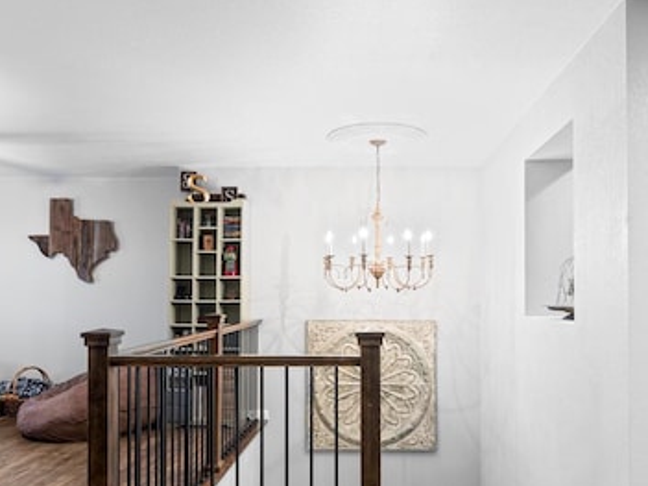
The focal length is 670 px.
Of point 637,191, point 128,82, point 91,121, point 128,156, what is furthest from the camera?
point 128,156

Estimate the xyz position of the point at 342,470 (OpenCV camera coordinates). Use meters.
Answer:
(0.18, 2.11, 6.13)

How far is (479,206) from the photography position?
6.13 metres

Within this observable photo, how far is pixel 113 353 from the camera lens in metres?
2.82

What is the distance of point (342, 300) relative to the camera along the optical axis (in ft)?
20.2

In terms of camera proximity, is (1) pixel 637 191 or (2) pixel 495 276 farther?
(2) pixel 495 276

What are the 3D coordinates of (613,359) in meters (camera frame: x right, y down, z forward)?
(1.21, 0.49, 2.71)

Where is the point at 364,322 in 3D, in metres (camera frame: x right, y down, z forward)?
(0.38, 0.73, 6.13)

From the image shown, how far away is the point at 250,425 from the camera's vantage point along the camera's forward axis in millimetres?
5606

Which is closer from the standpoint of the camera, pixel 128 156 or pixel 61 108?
pixel 61 108

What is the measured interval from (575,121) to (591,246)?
667mm

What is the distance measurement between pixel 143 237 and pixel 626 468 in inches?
211

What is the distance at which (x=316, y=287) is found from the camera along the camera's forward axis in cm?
614

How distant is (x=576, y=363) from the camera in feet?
10.6

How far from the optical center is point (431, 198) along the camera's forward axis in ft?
20.3

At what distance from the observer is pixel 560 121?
11.6 ft

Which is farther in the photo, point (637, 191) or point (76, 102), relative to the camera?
point (76, 102)

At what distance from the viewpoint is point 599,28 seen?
2.95 metres

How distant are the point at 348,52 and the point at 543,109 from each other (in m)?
1.28

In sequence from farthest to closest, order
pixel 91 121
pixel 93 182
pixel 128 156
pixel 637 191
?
pixel 93 182 → pixel 128 156 → pixel 91 121 → pixel 637 191

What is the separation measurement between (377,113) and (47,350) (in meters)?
4.46

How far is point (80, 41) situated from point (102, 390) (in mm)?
1629

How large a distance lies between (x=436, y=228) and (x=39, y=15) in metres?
4.00
